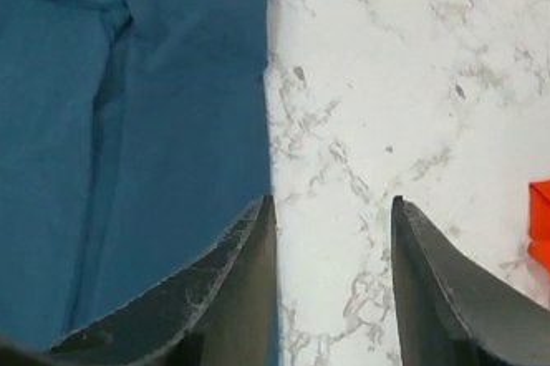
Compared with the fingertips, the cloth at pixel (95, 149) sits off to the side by 16.9 cm to the left.
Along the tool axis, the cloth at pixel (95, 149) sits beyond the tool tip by 20.7 cm.
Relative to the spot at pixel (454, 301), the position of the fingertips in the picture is higher.
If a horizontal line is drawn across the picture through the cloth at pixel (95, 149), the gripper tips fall below it.
